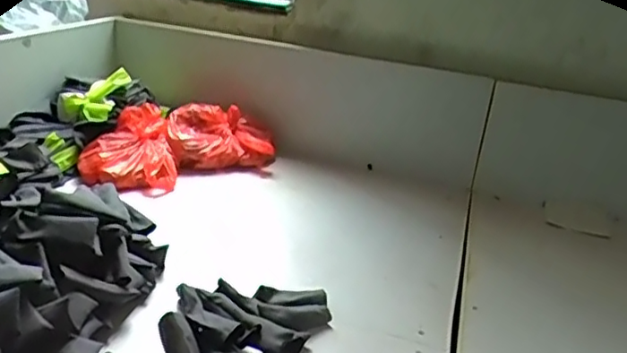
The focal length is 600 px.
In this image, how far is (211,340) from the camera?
0.68 m

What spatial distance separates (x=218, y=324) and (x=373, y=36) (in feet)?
2.46

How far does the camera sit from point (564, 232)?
1.11 meters

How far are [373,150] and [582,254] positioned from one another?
1.545 feet

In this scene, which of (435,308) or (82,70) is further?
(82,70)

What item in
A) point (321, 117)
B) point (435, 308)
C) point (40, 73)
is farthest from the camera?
point (321, 117)

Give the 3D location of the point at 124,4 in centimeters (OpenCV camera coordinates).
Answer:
(-44.8, -40.9, 142.8)

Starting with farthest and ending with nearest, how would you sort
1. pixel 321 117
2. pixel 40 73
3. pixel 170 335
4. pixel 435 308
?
pixel 321 117
pixel 40 73
pixel 435 308
pixel 170 335

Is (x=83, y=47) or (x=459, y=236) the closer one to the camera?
(x=459, y=236)

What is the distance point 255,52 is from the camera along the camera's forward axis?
1.31 meters

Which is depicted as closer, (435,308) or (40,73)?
(435,308)

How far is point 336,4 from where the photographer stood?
1255mm

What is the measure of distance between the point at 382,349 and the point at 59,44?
0.90m

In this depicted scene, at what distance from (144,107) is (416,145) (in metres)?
0.57

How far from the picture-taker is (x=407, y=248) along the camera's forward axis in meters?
1.00

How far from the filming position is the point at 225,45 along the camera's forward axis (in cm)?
135.7

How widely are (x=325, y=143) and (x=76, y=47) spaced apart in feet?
1.88

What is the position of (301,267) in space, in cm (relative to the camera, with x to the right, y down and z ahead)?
(-1.9, 14.0, 92.8)

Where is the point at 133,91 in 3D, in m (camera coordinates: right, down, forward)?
(-0.362, -0.170, 1.209)

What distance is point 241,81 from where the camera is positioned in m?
1.40

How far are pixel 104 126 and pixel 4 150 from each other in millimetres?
181

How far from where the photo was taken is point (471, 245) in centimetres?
107.1

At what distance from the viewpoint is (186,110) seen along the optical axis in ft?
4.17
